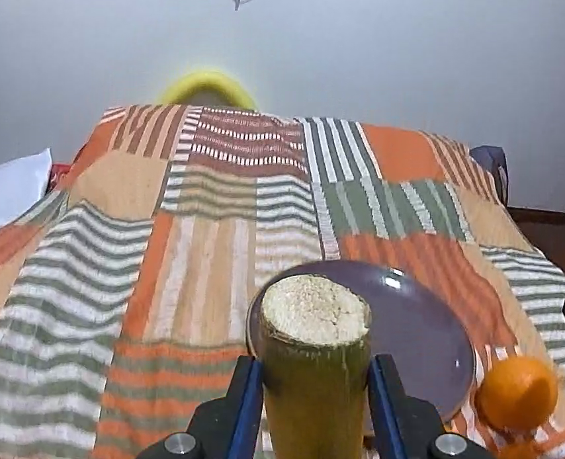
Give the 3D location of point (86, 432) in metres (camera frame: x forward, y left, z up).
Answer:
(0.223, 0.134, -0.130)

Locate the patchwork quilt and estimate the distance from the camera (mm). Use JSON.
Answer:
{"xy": [66, 314], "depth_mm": 301}

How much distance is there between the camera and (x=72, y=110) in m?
1.276

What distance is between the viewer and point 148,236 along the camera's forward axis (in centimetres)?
41.3

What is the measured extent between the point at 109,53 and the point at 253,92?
0.525m

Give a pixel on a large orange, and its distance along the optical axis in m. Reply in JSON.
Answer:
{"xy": [516, 393], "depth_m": 0.250}

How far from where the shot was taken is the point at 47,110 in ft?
4.118

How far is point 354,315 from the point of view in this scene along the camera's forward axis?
0.370ft

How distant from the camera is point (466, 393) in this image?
10.72 inches

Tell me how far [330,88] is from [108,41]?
0.787 m

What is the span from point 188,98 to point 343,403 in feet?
4.393

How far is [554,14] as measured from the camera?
1.227 meters

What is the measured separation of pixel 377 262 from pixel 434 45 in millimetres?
1205

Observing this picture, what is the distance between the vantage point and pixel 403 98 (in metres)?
1.417

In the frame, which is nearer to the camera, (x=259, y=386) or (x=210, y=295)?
(x=259, y=386)

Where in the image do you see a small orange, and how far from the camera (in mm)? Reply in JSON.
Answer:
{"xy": [519, 453], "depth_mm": 242}

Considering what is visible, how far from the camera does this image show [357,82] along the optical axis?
136.9 centimetres

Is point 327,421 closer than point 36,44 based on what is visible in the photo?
Yes

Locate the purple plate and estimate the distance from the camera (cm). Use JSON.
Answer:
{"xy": [423, 340], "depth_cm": 33.1}

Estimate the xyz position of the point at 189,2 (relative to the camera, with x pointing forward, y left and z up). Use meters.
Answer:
(1.151, 0.312, 0.734)
